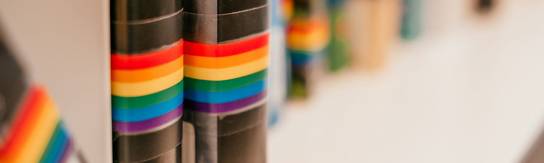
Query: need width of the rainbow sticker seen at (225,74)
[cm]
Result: 3.0 centimeters.
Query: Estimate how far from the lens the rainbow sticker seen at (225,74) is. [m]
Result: 0.270 meters.
